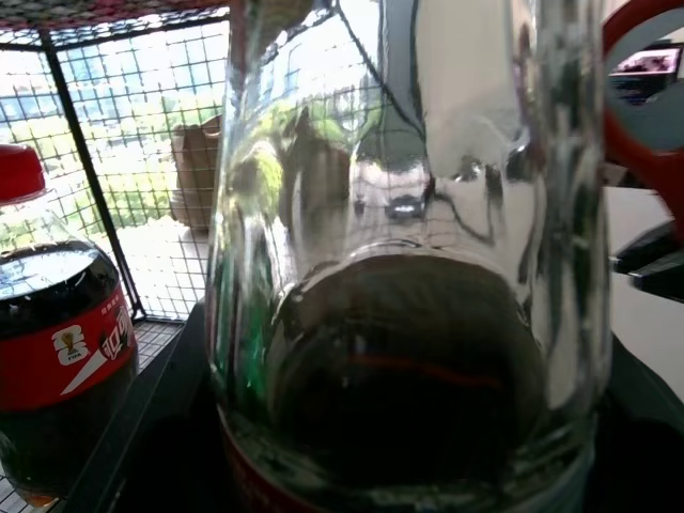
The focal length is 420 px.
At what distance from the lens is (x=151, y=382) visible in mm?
66

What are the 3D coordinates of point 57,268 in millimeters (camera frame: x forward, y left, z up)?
(150, 102, -4)

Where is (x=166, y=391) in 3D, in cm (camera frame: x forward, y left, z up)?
(6.4, 2.6, -2.0)

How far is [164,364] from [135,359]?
128 mm

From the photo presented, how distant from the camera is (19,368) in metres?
0.14

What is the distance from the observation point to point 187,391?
2.50 inches

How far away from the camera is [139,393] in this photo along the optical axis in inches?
2.54

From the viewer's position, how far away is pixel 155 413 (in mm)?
61

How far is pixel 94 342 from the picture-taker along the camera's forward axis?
6.07 inches

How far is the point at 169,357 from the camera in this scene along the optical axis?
0.230 feet

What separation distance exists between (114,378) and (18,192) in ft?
0.25

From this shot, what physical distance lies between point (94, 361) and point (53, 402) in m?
0.02

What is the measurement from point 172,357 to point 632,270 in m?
0.16

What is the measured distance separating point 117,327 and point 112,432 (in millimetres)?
117

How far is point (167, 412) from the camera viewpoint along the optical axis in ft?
0.20

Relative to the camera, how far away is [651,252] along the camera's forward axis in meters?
0.15

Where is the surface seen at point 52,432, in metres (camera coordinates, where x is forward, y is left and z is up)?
(0.158, 0.108, -0.066)

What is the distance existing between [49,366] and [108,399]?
2.9 cm
